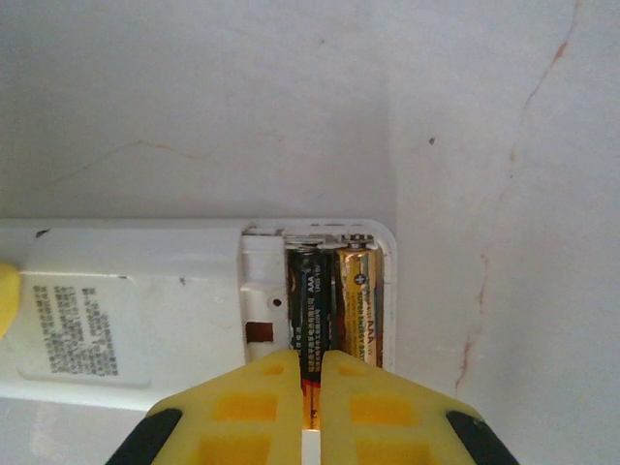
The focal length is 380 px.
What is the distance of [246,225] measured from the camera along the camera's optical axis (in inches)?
3.73

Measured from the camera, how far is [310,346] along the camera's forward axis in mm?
89

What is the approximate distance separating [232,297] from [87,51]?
74 millimetres

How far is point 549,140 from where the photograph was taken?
83 mm

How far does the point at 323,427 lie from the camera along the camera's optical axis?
0.200 ft

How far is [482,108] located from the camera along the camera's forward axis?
3.32 inches

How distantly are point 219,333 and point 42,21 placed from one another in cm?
9.3

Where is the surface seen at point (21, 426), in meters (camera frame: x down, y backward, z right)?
(0.069, -0.134, -0.101)

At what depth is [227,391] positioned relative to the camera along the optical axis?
0.070m

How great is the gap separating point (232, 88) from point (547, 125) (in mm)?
73

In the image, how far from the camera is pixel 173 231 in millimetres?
91

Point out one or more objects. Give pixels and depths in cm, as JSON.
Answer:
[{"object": "dark battery", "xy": [310, 291], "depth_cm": 8.7}, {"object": "white remote", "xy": [145, 310], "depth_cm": 9.2}, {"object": "gold battery", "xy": [358, 305], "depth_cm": 8.7}]

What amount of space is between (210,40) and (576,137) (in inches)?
3.42

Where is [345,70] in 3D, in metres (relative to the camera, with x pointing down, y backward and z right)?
(-0.038, -0.088, 0.009)

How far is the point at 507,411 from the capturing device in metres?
0.099
